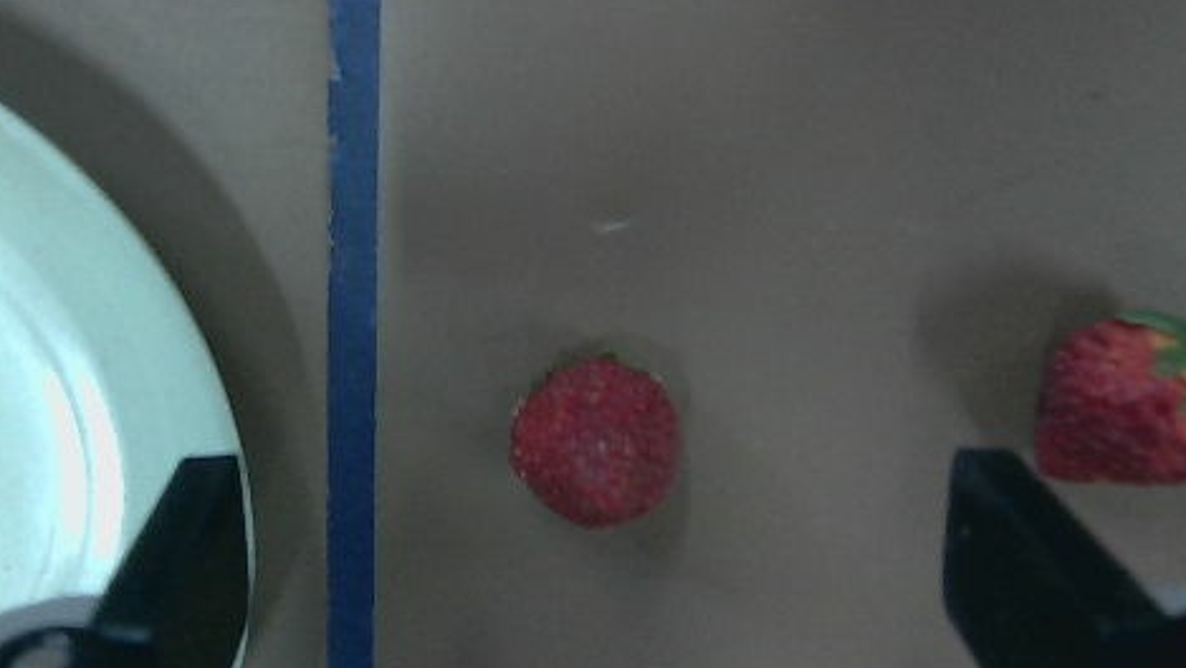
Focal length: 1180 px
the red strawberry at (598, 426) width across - 3 centimetres
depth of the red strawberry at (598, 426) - 21 centimetres
